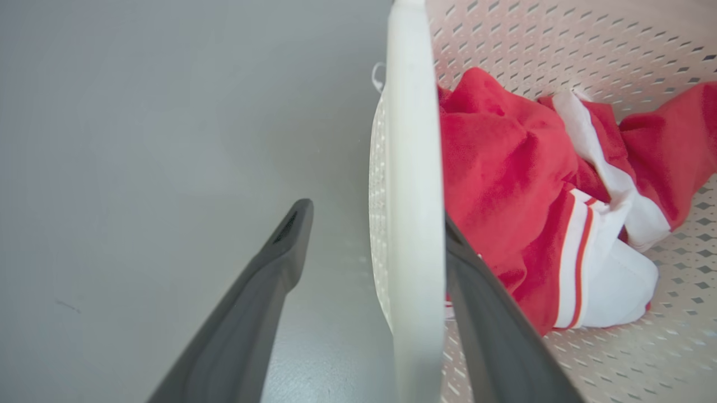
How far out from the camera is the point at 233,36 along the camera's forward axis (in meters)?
0.39

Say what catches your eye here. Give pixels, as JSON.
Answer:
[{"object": "red-and-white garment", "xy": [504, 167]}, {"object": "laundry basket", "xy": [560, 33]}]

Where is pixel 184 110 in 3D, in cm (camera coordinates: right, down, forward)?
(-23.4, -11.0, 36.3)

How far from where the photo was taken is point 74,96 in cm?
34.3

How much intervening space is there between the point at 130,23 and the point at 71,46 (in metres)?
0.08

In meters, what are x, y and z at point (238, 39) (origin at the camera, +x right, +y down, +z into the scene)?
(-0.171, -0.219, 0.385)

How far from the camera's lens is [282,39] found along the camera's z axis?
39.4 cm

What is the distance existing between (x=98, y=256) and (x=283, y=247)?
395 mm

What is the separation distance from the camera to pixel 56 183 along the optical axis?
1.076 feet

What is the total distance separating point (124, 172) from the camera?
344 millimetres

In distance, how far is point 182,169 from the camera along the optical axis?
1.165ft

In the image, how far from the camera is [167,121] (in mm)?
360

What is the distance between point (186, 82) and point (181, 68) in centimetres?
2.4

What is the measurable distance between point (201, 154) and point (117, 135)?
11.2 centimetres

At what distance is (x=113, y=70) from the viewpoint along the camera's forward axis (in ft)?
1.17
